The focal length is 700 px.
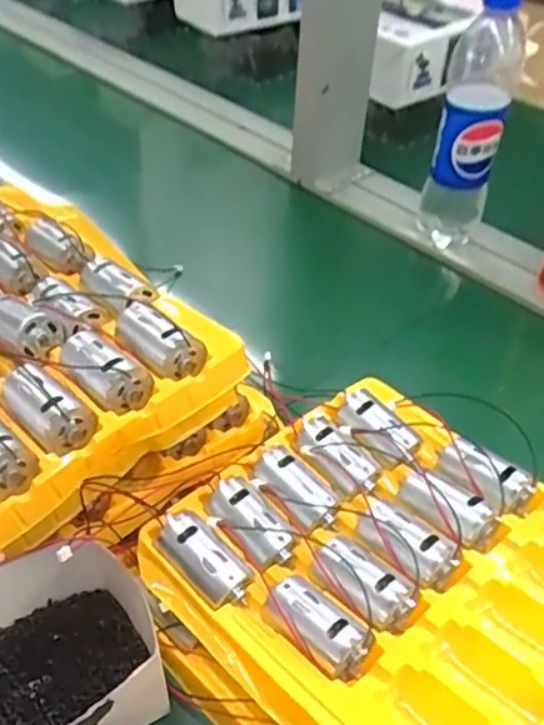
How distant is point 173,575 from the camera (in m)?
0.415

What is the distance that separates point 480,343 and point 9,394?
0.579 m

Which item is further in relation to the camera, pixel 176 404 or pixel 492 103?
pixel 492 103

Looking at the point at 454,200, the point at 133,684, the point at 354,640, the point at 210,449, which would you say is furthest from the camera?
the point at 454,200

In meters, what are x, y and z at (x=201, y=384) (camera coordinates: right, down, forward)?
(-0.045, 0.015, 0.436)

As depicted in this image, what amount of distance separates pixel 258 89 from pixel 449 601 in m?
1.013

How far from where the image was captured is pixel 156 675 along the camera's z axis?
1.141 feet

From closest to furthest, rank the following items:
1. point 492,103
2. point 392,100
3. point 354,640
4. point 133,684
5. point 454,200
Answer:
point 133,684, point 354,640, point 492,103, point 454,200, point 392,100

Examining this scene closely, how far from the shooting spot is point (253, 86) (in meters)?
1.231

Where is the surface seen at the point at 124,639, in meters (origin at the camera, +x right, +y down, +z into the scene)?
(-0.092, 0.173, 0.406)

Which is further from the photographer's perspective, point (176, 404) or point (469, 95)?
point (469, 95)

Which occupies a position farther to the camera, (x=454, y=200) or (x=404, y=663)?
(x=454, y=200)

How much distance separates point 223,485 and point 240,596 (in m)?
0.073

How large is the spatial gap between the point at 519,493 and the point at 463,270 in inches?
15.22

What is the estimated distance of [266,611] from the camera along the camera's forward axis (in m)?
0.396

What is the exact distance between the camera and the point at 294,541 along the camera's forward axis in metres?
0.434

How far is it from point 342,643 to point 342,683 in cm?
2.5

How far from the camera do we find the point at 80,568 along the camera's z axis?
409 mm

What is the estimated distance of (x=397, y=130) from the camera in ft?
3.232

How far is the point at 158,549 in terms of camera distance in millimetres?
419

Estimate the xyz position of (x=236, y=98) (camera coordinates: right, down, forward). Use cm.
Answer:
(-6.5, -43.3, 125.2)

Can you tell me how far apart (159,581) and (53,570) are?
0.067 meters

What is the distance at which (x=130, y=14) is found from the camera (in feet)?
4.310
